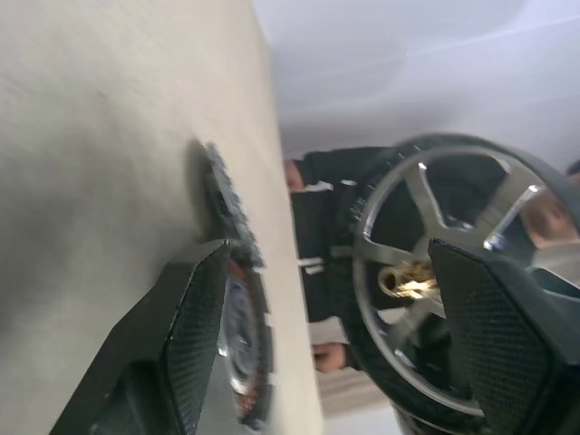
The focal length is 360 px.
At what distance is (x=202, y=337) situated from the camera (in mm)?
78

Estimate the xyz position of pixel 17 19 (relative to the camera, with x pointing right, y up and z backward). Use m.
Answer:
(-0.080, 0.058, -0.102)

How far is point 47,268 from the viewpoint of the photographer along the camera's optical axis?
0.309 feet

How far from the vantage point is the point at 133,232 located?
0.139 metres

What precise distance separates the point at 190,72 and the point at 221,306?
19.9 cm

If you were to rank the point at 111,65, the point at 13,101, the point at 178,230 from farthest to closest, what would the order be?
the point at 178,230 > the point at 111,65 > the point at 13,101

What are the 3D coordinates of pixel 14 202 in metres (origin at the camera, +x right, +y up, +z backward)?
(-0.070, 0.004, -0.088)

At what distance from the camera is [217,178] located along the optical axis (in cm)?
21.9

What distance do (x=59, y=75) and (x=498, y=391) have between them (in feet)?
0.489

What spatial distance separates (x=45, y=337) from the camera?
90mm

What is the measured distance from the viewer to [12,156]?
90 mm

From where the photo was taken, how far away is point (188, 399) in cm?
6.8

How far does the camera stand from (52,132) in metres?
0.106

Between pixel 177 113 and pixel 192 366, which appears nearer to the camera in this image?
pixel 192 366

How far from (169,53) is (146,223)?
12.0 centimetres

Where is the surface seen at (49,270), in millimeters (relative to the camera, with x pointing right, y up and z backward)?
(-66, -14, -95)

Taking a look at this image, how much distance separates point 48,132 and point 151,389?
0.086 metres

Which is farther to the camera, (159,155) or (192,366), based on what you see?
(159,155)

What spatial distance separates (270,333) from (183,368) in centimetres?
17.0

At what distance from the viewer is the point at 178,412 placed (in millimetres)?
63

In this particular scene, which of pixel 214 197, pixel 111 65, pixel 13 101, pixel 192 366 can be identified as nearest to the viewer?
pixel 192 366

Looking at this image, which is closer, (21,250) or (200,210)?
(21,250)

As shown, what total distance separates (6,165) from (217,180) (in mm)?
134
